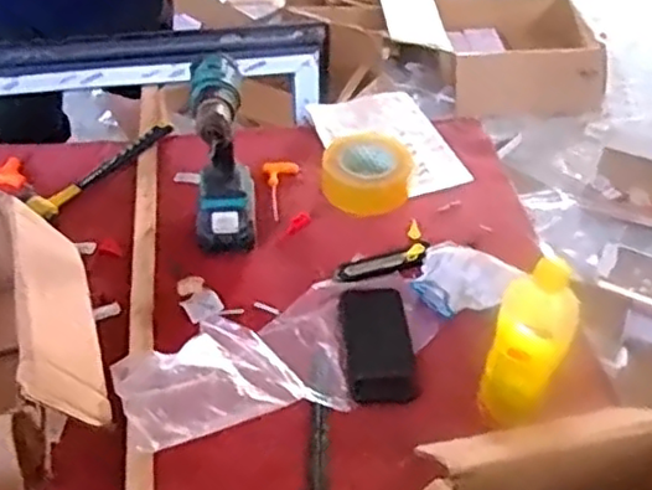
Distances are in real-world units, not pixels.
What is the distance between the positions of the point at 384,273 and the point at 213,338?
24.8 centimetres

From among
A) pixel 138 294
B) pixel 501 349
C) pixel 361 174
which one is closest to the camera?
pixel 501 349

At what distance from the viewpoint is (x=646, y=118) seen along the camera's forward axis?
106.29 inches

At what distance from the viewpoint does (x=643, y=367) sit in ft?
5.686

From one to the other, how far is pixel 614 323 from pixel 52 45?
4.817ft

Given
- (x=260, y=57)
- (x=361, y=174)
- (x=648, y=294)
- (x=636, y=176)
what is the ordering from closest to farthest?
(x=361, y=174) < (x=260, y=57) < (x=648, y=294) < (x=636, y=176)

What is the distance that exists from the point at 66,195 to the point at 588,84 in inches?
83.29

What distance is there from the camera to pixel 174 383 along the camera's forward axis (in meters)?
0.806

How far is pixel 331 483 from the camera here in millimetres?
788

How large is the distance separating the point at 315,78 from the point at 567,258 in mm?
1091

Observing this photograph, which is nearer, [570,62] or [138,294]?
[138,294]

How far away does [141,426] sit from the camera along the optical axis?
2.520 feet

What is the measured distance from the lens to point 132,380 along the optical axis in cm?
79.1

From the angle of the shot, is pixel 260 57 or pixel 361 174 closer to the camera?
pixel 361 174

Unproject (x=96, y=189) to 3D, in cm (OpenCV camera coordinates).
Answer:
(-33.6, -8.1, 111.1)

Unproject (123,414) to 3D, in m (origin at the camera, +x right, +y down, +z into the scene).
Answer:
(-0.209, 0.175, 0.784)

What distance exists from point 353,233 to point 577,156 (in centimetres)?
170.7

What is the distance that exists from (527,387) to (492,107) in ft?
6.596

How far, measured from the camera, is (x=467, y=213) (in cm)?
109.7

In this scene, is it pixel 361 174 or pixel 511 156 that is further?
pixel 511 156

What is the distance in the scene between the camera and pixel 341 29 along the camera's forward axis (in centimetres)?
245.0

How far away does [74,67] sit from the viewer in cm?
128.9

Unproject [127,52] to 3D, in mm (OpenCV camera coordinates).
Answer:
(-342, -330, 1305)
